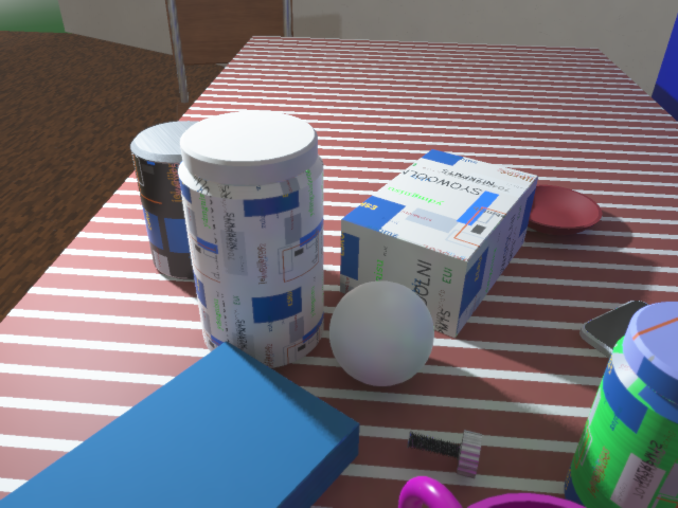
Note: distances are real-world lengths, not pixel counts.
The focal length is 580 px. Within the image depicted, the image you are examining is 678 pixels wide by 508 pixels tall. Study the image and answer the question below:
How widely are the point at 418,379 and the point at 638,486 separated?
153 mm

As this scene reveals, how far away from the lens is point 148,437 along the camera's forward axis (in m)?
0.31

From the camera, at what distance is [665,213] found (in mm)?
577

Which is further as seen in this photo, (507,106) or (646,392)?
(507,106)

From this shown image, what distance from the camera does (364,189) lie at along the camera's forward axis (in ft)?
2.00

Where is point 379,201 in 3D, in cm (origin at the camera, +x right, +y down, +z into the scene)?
(3.1, -4.0, 44.7)

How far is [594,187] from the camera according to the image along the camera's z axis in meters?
0.62

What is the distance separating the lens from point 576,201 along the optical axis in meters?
0.57

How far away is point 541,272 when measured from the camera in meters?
0.49

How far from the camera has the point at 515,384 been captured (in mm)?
382

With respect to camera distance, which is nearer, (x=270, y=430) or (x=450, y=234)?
(x=270, y=430)

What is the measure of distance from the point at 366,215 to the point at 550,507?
0.847 ft

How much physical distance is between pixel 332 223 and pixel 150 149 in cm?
19.0

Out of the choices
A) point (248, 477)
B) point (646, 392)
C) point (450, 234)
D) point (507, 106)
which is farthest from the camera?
point (507, 106)

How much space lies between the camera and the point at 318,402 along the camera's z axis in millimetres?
330

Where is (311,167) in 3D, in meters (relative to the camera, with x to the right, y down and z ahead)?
(-0.016, -0.050, 0.336)

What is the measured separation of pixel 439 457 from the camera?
334 mm

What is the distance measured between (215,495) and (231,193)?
0.15 m

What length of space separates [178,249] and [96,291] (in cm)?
7.4

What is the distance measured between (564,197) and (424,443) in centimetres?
34.5

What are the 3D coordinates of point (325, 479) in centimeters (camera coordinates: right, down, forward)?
(-0.7, 12.0, 30.9)

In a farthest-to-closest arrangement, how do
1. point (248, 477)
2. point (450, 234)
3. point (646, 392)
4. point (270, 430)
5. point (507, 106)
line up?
point (507, 106) > point (450, 234) > point (270, 430) > point (248, 477) > point (646, 392)

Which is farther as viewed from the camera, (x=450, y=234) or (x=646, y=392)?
(x=450, y=234)
